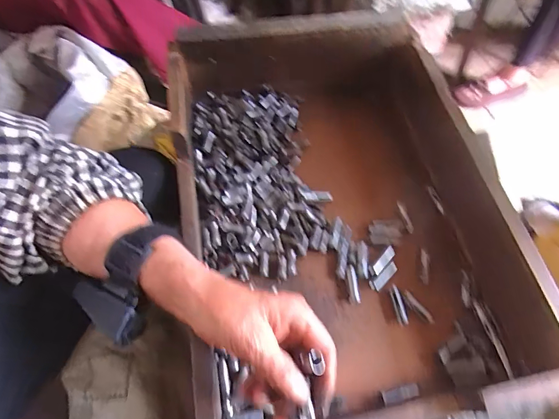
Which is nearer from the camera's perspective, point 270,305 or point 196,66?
point 270,305

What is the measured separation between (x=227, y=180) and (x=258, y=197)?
4.1 centimetres

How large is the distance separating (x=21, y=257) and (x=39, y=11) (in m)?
0.698

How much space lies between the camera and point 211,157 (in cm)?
44.9

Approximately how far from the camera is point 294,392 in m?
0.268

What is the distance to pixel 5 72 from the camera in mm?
884

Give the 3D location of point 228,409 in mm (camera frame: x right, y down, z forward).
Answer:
(-47, 188, 355)

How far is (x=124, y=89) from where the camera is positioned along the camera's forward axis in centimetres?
73.7

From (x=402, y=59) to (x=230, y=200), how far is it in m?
0.306

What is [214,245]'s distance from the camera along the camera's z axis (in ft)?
1.331

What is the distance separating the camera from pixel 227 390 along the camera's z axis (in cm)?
35.7

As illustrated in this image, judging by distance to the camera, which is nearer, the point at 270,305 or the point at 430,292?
the point at 270,305

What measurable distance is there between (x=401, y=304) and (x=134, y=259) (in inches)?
10.95

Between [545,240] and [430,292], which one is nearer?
[430,292]

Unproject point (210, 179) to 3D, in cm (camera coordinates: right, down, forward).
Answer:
(-7.9, -3.5, 43.0)

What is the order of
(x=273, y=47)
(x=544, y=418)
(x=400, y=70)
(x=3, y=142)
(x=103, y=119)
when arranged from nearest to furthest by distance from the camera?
(x=3, y=142) → (x=544, y=418) → (x=273, y=47) → (x=400, y=70) → (x=103, y=119)

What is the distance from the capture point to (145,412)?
1.144ft

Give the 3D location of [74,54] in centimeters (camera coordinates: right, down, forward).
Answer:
(-41.2, -31.3, 75.0)

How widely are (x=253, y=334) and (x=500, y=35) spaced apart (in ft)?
5.360

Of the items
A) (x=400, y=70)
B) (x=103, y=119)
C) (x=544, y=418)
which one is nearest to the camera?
(x=544, y=418)

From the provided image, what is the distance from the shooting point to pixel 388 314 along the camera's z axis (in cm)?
40.4

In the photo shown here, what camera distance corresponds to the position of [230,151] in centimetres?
46.0

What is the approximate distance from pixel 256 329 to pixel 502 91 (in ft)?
4.075
